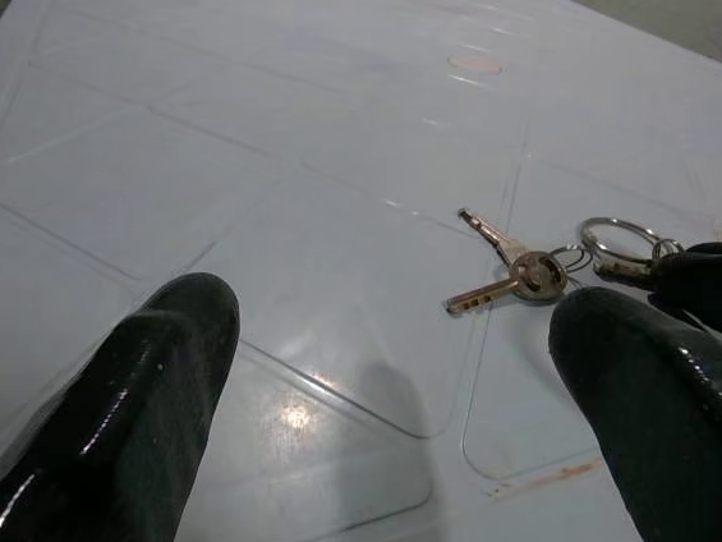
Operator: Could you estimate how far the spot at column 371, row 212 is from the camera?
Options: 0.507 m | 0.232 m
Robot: 0.232 m
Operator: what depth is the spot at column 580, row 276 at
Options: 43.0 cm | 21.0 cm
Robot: 21.0 cm
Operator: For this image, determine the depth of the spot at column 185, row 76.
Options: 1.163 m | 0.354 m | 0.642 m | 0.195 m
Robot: 0.354 m
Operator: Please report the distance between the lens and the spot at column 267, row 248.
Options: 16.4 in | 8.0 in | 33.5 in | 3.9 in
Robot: 8.0 in
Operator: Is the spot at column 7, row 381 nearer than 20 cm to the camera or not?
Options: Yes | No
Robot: Yes
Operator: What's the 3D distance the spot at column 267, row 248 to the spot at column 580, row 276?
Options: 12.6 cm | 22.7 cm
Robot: 12.6 cm
